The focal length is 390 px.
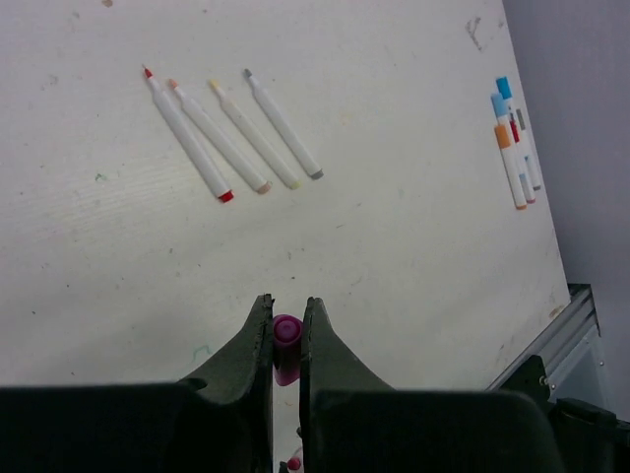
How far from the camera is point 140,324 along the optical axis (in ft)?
0.898

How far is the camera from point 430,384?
437 mm

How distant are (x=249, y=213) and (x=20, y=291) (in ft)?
0.536

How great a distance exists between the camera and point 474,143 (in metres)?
0.498

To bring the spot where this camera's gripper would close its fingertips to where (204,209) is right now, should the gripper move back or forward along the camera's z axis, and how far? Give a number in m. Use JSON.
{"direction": "forward", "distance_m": 0.154}

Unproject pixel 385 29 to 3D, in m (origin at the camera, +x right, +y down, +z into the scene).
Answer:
(0.070, -0.230, 0.417)

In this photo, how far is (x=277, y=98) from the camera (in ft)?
1.116

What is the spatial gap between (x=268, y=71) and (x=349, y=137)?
100 mm

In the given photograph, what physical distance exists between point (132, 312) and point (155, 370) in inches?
1.78

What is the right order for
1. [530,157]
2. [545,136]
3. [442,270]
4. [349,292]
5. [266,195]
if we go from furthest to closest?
[545,136], [530,157], [442,270], [349,292], [266,195]

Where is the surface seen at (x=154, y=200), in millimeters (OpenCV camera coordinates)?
(-123, -29, 282)

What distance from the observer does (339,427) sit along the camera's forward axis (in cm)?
4.4

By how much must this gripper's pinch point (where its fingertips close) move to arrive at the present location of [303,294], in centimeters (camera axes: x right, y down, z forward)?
(-0.8, 2.5, 20.1)

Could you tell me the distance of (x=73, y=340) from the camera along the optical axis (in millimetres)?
251

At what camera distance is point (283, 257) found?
1.114ft

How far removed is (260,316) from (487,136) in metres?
0.493

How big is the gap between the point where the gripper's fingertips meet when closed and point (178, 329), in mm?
177

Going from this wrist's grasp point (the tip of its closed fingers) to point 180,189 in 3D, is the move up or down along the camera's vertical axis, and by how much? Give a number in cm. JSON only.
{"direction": "up", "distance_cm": 6.2}

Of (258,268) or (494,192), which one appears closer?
(258,268)

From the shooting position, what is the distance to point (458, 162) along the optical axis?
1.567ft

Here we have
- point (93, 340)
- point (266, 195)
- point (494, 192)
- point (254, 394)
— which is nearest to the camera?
point (254, 394)

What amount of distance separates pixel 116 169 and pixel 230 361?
23.4 centimetres

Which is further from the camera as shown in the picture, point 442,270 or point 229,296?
point 442,270

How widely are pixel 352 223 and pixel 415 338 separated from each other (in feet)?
0.500

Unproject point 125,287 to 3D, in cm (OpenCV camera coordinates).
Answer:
(-13.8, 3.4, 26.9)

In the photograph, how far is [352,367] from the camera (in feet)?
0.272
